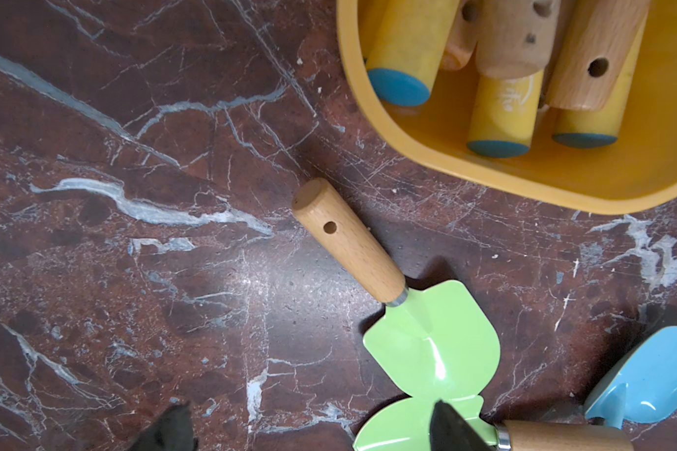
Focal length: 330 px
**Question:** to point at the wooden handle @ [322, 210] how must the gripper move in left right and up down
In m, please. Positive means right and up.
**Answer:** 0.006, 0.029

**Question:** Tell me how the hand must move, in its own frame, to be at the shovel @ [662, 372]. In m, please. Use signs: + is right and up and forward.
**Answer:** 0.247, -0.097, 0.103

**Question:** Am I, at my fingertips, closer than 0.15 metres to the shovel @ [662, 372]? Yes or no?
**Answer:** No.

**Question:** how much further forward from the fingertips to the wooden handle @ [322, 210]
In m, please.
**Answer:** 0.077

